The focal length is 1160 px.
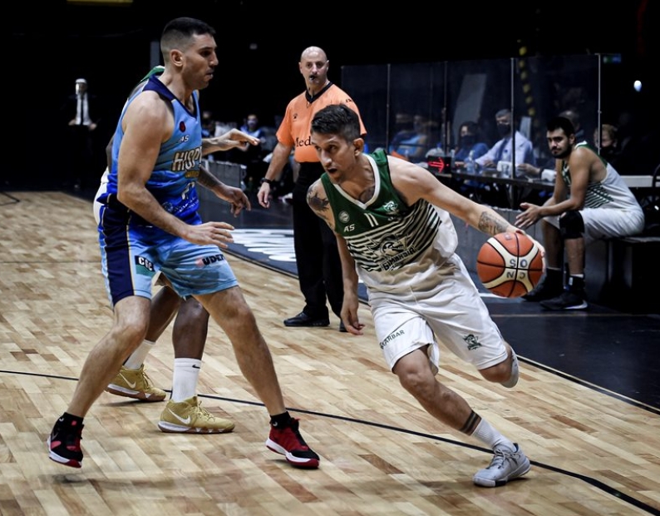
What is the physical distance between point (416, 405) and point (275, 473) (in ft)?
4.19

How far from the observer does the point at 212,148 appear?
5.32 m

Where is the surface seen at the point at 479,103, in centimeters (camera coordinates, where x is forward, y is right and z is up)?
(1093, 140, 145)

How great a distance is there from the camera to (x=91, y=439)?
16.0 feet

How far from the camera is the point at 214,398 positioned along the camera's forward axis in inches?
223

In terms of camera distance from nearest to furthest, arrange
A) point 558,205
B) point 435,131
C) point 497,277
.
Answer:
point 497,277 < point 558,205 < point 435,131

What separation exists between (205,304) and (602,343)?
3295mm

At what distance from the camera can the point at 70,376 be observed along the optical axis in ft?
19.7

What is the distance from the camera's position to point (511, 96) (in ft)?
34.1

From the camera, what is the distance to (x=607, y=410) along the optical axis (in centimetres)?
551

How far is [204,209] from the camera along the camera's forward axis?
15851 mm

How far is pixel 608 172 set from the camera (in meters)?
8.55

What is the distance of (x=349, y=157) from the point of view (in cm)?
429

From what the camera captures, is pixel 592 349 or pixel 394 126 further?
pixel 394 126

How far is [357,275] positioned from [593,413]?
1534 mm

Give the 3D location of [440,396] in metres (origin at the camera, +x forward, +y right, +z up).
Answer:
(4.18, 0.40, -0.50)

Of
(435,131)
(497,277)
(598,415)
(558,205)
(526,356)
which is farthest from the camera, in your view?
(435,131)

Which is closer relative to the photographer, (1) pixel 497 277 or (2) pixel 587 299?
(1) pixel 497 277

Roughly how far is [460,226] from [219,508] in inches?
277

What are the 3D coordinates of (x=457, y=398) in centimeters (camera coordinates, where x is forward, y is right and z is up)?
(425, 47, -51)

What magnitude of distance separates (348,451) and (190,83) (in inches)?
63.5

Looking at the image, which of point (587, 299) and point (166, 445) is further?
point (587, 299)

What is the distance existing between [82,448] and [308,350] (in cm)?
232
